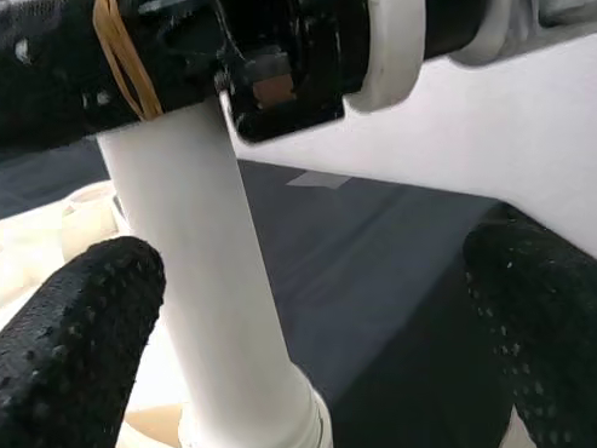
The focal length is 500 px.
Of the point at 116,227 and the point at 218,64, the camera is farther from the point at 116,227.
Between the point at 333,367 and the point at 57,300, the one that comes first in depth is the point at 57,300.
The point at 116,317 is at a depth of seventy-five millimetres.
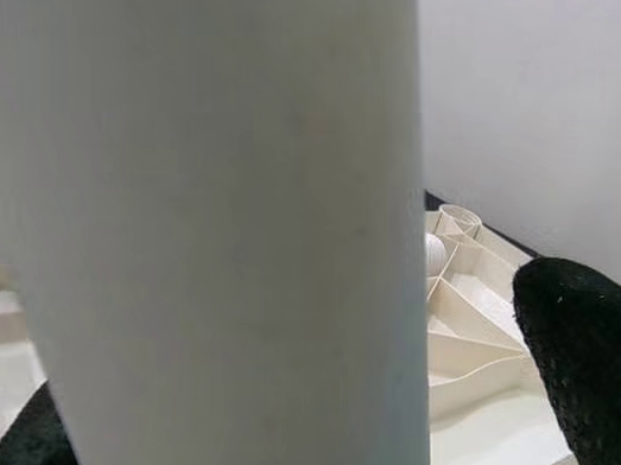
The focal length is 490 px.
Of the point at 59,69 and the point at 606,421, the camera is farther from the point at 606,421.
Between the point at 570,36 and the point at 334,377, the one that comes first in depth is the point at 334,377.
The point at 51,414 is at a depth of sixty-two millimetres.
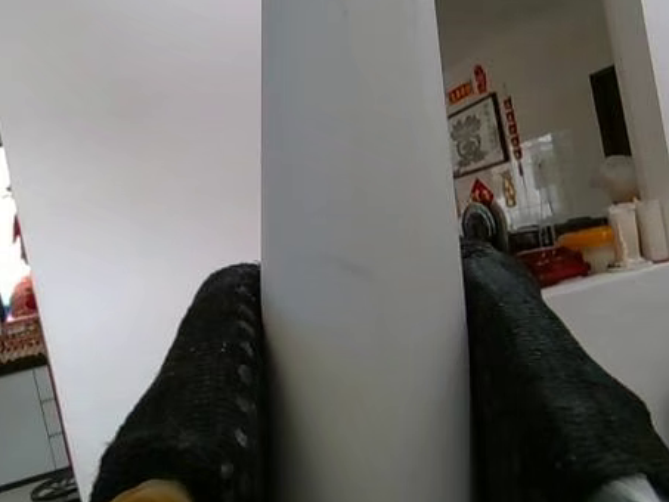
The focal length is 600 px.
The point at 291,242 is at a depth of seventy-seven millimetres.
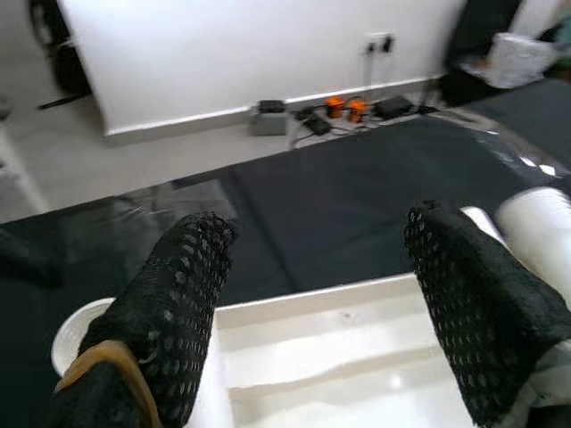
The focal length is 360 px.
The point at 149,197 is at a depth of three hundred eighty millimetres.
